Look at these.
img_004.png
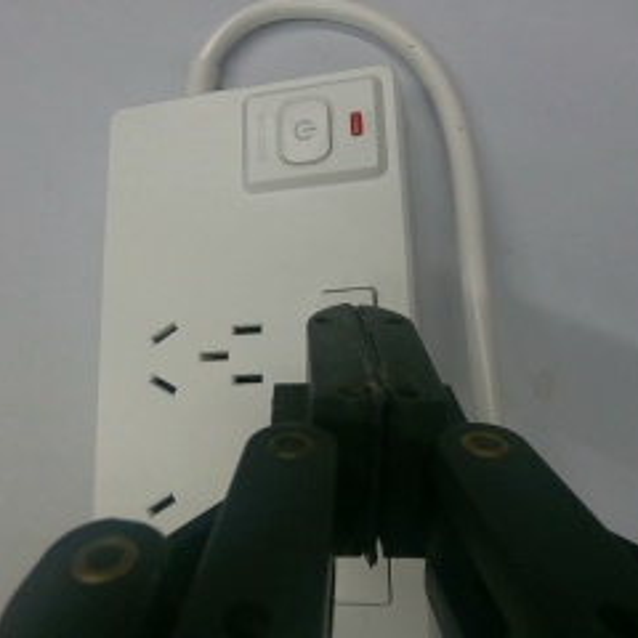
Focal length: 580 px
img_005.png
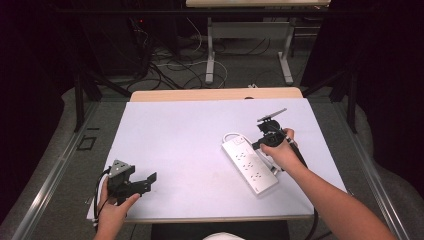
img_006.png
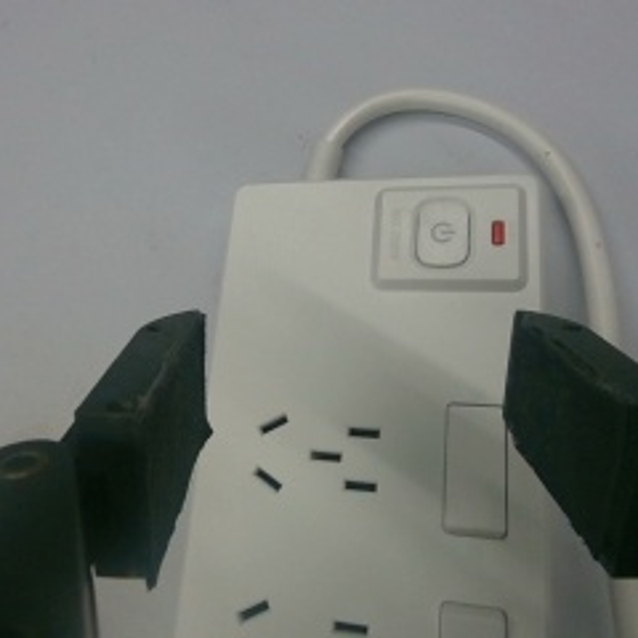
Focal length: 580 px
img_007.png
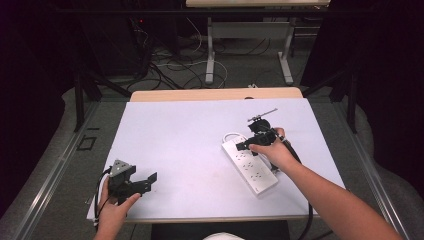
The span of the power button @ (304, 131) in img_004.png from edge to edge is 1.3 centimetres.
